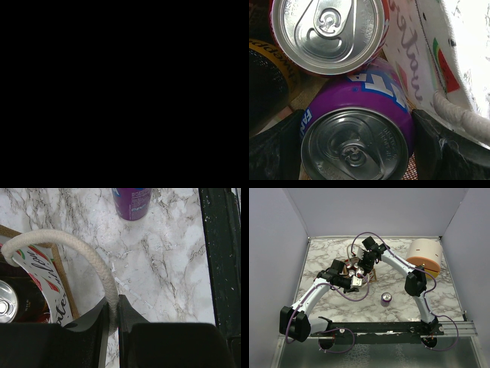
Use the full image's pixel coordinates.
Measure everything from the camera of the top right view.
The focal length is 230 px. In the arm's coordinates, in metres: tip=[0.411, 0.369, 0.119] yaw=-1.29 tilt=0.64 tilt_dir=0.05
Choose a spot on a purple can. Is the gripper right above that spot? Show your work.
Purple can: at (357, 148)
Where the gripper would land: (359, 112)
Offset right in the picture ≈ -0.007 m
Offset up in the picture ≈ 0.001 m
Picture right, in the arm's axes = (cos(yaw), sin(yaw)) = (cos(-1.29), sin(-1.29)) = (0.277, -0.961)
Picture up, in the arm's axes = (-sin(yaw), cos(yaw)) = (0.961, 0.277)
Move = offset right * picture right + offset up * picture up = -0.007 * (0.277, -0.961) + 0.001 * (0.961, 0.277) = (-0.001, 0.007) m
Target = tip + move = (0.411, 0.369) + (-0.001, 0.007) = (0.410, 0.376) m
Length of the move = sqrt((-0.001)^2 + 0.007^2) = 0.007 m
Lined up (within 0.02 m)? 0.007 < 0.02, so yes
